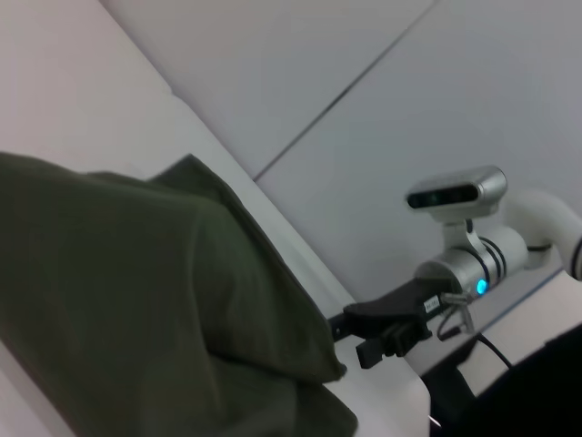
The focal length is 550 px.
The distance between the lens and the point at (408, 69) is 31.3 inches.
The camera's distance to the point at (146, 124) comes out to 26.2 inches.
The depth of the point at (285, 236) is 31.1 inches.
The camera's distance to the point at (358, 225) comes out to 32.9 inches.
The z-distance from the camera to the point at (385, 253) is 32.7 inches.
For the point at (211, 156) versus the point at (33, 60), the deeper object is the point at (211, 156).
